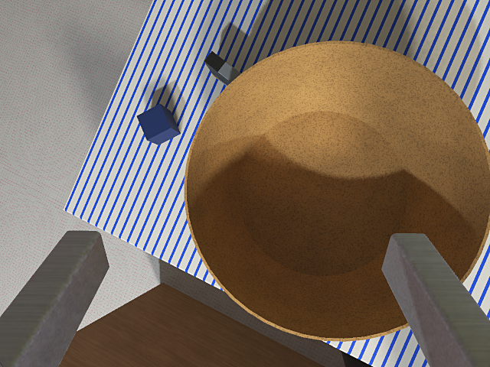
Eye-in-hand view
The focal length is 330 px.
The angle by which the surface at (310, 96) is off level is 72 deg.
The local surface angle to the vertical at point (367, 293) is 14 deg.
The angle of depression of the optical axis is 80 deg.
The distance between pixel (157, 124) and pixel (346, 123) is 8.8 in.
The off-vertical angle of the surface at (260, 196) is 90 deg.
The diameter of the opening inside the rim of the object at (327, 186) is 9.4 in.
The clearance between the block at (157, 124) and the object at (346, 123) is 3.0 in.
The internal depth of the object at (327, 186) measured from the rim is 4.7 in.
